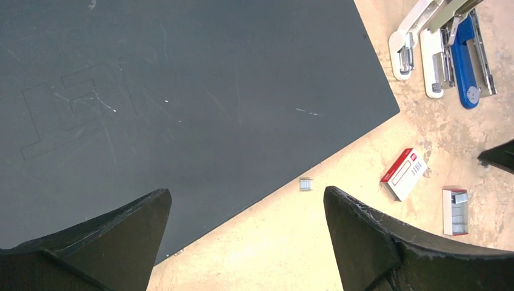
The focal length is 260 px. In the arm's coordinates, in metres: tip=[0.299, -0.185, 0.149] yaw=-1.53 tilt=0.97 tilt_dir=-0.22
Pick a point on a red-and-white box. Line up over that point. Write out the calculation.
Red-and-white box: pixel (400, 179)
Spot straight below the gripper: (216, 184)
Gap right in the picture ≈ 0.254 m
Gap up in the picture ≈ 0.003 m
Picture right, in the arm's axes = (cos(yaw), sin(yaw)) = (cos(-1.53), sin(-1.53)) = (0.041, -0.999)
Picture up, in the arm's axes = (-sin(yaw), cos(yaw)) = (0.999, 0.041)
Move = gap right × picture right + gap up × picture up = 0.254 × (0.041, -0.999) + 0.003 × (0.999, 0.041) = (0.013, -0.254) m
Target = tip + move = (0.299, -0.185) + (0.013, -0.254) = (0.312, -0.439) m
Length of the move = √(0.013² + (-0.254)²) = 0.254 m
Lined up before moving (within 0.02 m)? 0.254 ≥ 0.02, so no
